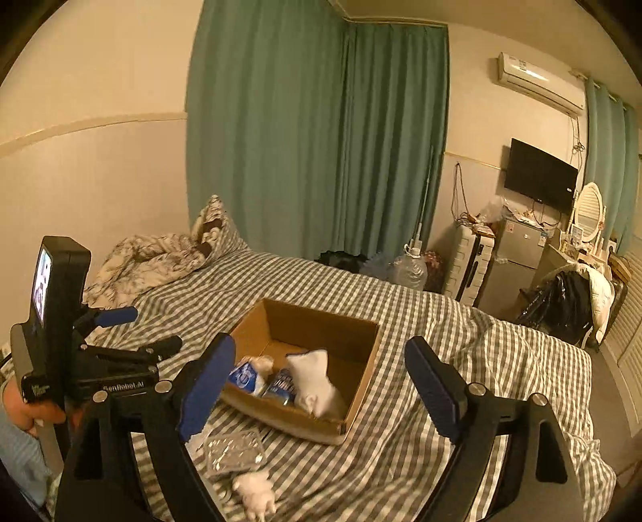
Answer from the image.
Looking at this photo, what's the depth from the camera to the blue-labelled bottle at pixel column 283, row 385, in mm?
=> I'd estimate 345 mm.
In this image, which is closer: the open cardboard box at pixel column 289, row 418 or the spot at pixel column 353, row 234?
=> The open cardboard box at pixel column 289, row 418 sits closer.
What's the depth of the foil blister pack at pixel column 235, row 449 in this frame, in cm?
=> I'd estimate 28.0 cm.
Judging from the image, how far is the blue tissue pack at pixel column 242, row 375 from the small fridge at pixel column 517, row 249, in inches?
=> Estimated: 73.4 in.
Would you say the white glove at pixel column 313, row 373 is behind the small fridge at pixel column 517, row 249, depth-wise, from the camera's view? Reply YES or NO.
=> NO.
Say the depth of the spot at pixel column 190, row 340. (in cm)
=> About 45.9 cm from the camera.
